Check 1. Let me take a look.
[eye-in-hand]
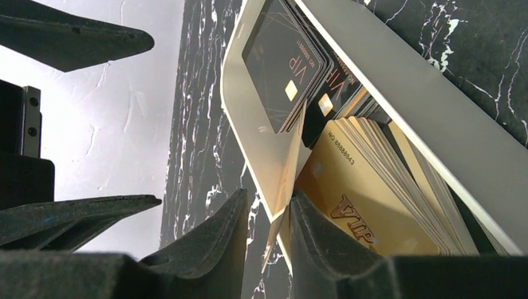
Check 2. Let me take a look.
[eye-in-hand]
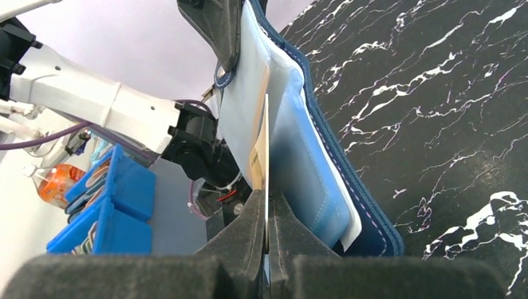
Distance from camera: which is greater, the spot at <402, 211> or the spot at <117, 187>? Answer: The farther one is the spot at <117, 187>.
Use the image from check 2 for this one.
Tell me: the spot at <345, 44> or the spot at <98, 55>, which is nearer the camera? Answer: The nearer one is the spot at <345, 44>.
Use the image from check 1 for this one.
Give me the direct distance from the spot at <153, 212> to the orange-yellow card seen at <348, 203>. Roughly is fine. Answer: That's roughly 25 in.
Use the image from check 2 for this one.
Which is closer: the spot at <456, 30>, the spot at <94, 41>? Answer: I'd say the spot at <456, 30>.
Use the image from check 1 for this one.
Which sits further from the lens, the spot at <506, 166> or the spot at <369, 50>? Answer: Looks like the spot at <369, 50>.
